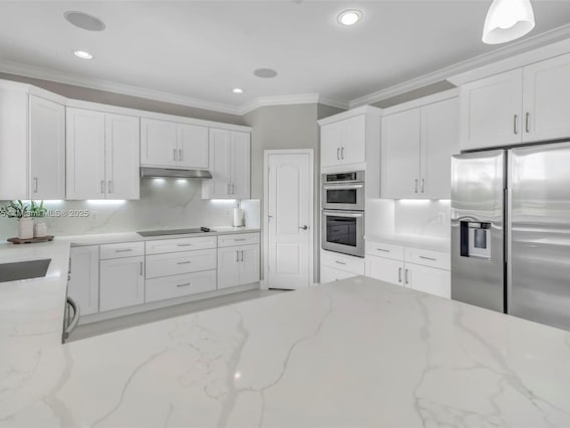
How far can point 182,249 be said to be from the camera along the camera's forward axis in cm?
396

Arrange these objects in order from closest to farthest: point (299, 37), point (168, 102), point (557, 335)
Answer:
1. point (557, 335)
2. point (299, 37)
3. point (168, 102)

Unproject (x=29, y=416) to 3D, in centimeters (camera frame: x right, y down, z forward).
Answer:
(-46, 36, 57)

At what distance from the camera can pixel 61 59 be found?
129 inches

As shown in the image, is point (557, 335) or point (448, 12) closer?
point (557, 335)

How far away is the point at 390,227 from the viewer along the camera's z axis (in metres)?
4.15

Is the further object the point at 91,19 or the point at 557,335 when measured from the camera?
the point at 91,19

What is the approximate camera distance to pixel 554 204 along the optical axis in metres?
2.25

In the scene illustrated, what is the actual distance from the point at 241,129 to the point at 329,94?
1324mm

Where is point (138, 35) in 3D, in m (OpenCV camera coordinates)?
(-1.28, -1.56, 2.83)

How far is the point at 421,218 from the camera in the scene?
383cm

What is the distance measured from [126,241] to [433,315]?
334 cm

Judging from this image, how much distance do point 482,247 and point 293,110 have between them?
2922mm

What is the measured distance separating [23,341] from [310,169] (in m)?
3.88

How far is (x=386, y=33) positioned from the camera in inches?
111

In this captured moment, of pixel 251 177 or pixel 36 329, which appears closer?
pixel 36 329

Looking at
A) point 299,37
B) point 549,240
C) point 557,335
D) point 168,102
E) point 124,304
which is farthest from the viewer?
point 168,102

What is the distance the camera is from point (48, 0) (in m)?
2.35

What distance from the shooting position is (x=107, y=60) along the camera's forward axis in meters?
3.31

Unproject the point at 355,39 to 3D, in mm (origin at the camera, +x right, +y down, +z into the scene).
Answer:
(633, -1561, 2924)

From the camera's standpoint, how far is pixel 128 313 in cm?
368

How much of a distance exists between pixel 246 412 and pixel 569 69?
296 centimetres

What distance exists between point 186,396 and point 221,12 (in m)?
2.69
